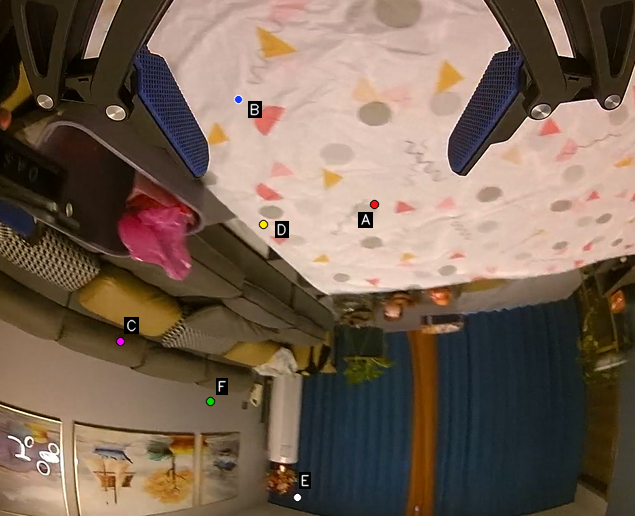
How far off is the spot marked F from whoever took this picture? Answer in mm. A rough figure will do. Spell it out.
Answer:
two thousand four hundred thirty-two millimetres
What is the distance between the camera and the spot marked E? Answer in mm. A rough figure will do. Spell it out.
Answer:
two thousand six hundred ninety millimetres
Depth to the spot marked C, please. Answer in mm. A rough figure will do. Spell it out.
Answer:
one thousand five hundred thirty-four millimetres
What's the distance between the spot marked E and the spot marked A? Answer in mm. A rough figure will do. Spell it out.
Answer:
three thousand seven hundred fifty-eight millimetres
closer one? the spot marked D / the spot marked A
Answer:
the spot marked A
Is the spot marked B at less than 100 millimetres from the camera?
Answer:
no
